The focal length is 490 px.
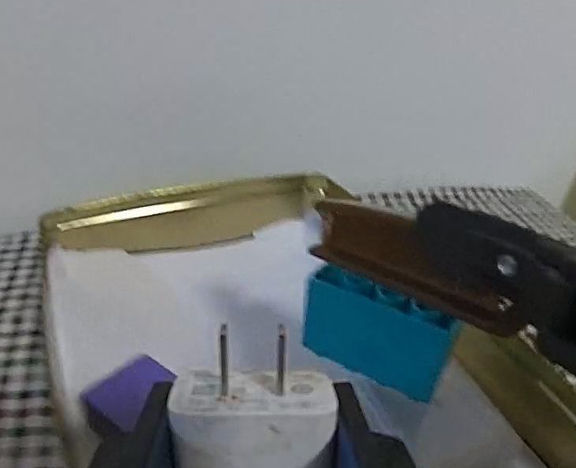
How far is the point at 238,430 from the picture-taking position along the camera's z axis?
0.097 m

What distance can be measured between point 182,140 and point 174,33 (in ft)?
0.265

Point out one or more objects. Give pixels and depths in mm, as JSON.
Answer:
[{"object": "white plug adapter", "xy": [251, 466], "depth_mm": 98}]

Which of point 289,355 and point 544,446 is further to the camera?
point 289,355

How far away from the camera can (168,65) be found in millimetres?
316

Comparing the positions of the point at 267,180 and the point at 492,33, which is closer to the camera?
the point at 267,180

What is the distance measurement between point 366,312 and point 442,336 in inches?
1.21

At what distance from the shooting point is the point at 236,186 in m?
0.318

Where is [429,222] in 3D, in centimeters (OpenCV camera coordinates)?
(3.7, -0.3, 12.2)

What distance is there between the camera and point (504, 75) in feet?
1.354

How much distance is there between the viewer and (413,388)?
0.182 metres

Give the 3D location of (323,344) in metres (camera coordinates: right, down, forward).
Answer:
(0.015, 0.046, 0.196)

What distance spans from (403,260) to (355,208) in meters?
0.022

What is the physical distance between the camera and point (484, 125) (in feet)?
1.436

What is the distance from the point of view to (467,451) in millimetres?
187

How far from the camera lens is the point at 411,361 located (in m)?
0.178

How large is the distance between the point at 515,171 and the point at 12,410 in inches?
19.78

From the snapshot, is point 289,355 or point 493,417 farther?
point 289,355
